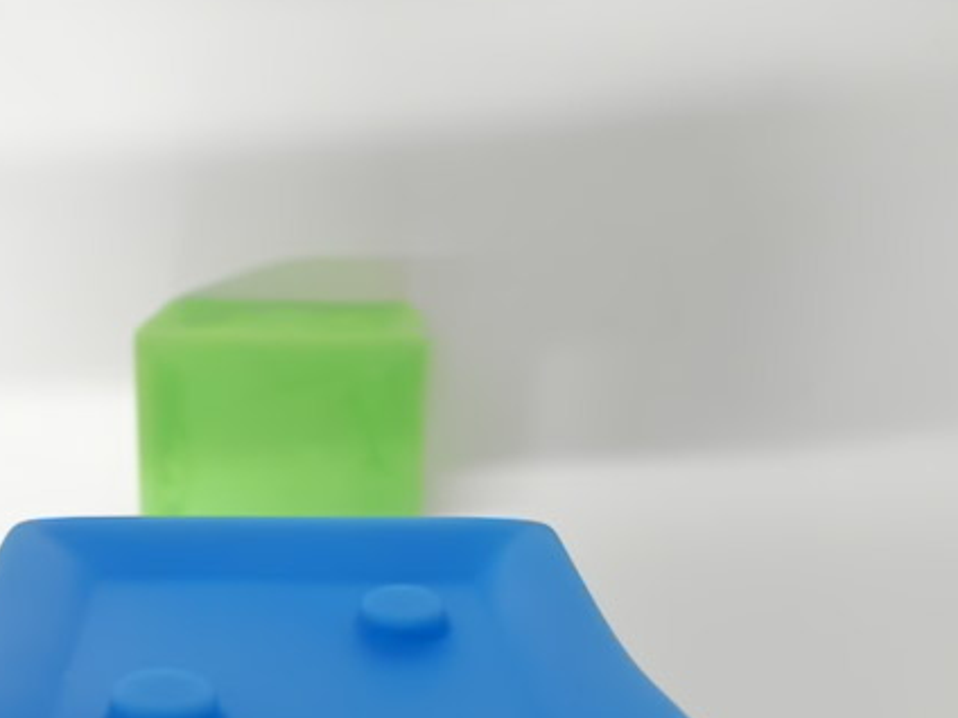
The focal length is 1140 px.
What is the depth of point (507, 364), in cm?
25.9
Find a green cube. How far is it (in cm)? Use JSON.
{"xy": [281, 407], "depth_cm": 21.2}
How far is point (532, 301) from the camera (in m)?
0.255
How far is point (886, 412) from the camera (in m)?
0.260
